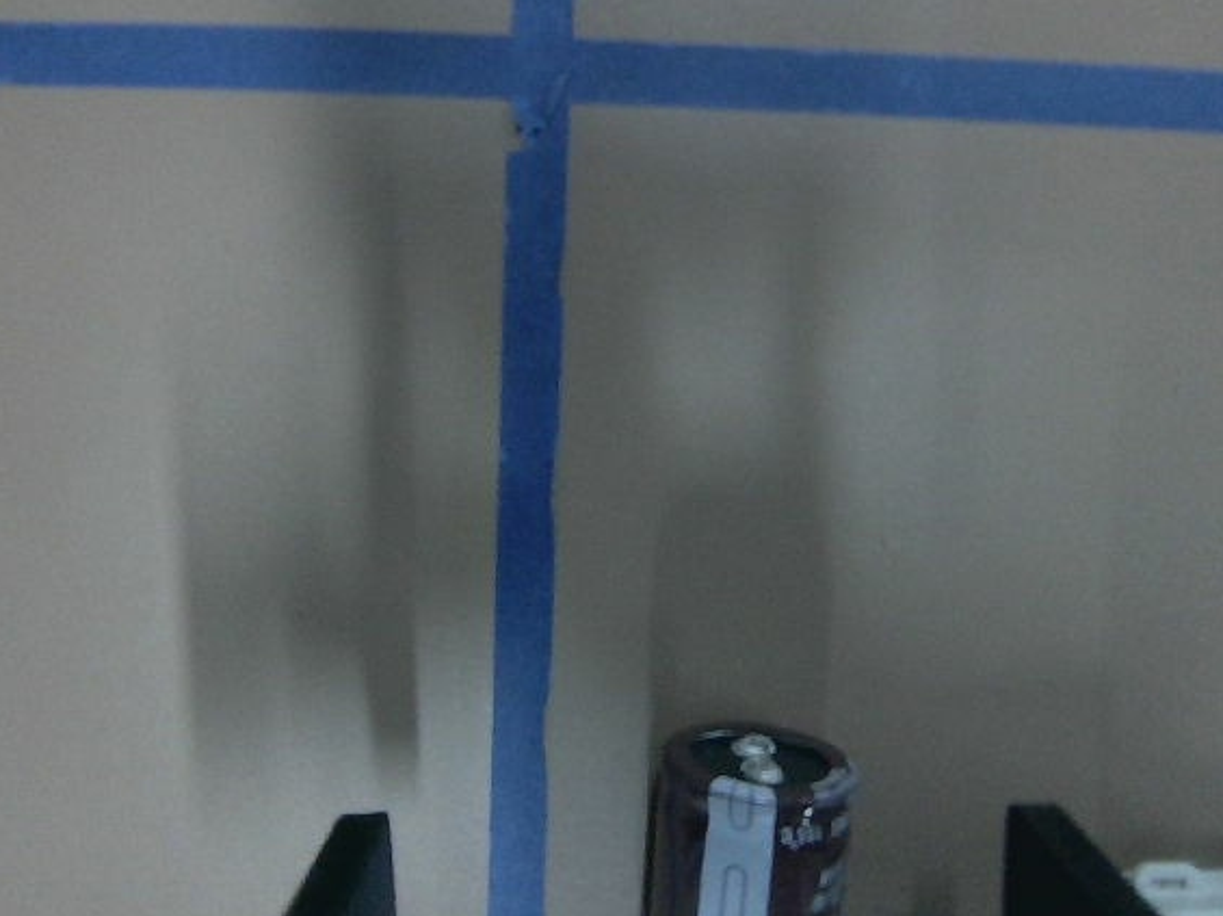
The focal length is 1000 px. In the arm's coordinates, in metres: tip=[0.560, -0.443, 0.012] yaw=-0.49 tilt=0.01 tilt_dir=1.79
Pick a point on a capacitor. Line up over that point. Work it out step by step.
Capacitor: at (754, 867)
Spot straight below the gripper: (689, 830)
Offset right in the image ≈ 0.007 m
Offset up in the image ≈ 0.004 m
Image right, in the arm's axes = (cos(yaw), sin(yaw)) = (cos(-0.49), sin(-0.49)) = (0.882, -0.471)
Image up, in the arm's axes = (-sin(yaw), cos(yaw)) = (0.471, 0.882)
Move = offset right * image right + offset up * image up = 0.007 * (0.882, -0.471) + 0.004 * (0.471, 0.882) = (0.008, 0.000) m
Target = tip + move = (0.560, -0.443) + (0.008, 0.000) = (0.568, -0.443) m
Length of the move = sqrt(0.008^2 + 0.000^2) = 0.008 m
Lined up before the move (within 0.02 m)? 0.008 < 0.02, so yes
